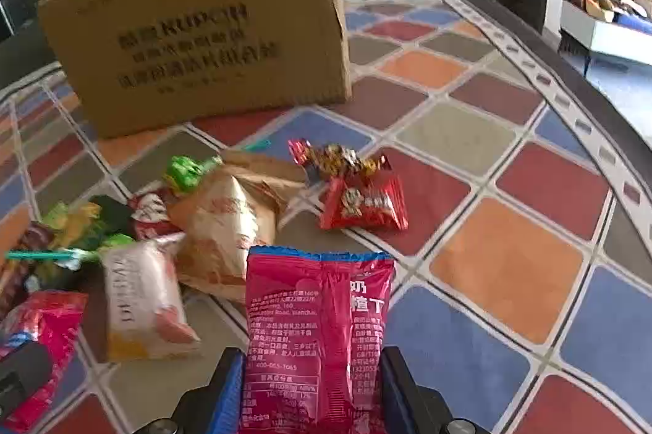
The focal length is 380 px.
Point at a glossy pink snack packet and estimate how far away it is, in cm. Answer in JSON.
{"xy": [315, 354], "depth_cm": 11.0}
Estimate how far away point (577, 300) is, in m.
0.151
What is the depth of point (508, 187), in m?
0.202
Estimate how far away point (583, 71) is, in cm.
162.8
